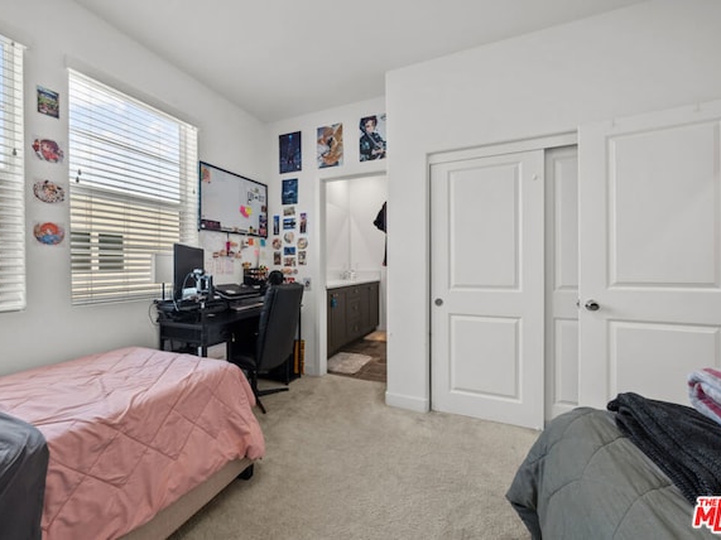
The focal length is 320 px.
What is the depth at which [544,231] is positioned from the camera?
7.46 ft

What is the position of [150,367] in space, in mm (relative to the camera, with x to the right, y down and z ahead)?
(-1086, 506, 1632)

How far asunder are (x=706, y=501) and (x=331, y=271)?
448 cm

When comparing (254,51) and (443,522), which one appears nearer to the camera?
(443,522)

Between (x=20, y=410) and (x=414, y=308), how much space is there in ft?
7.29

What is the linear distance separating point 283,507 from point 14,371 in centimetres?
160

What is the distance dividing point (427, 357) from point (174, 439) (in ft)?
5.93

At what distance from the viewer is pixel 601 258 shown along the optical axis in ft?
6.69

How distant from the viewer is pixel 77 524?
0.93 metres

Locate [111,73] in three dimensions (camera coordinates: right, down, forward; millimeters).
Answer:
(-1679, -1321, 2118)

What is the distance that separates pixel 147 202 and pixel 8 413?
5.44ft

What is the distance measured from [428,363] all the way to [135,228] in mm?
2420

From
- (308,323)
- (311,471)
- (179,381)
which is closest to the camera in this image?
(179,381)

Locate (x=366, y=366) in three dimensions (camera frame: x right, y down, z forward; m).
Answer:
(0.06, 1.10, 3.68)

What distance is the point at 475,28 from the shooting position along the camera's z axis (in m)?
2.22

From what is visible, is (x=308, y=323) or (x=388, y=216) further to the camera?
(x=308, y=323)

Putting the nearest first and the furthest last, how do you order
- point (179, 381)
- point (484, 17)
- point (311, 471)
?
1. point (179, 381)
2. point (311, 471)
3. point (484, 17)

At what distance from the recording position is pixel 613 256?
2027mm

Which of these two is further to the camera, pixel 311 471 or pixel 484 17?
pixel 484 17

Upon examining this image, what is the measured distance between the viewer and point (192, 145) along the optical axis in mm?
2720

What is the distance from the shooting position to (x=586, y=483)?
77 cm

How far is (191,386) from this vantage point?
1423 mm

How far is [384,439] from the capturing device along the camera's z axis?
7.01 feet
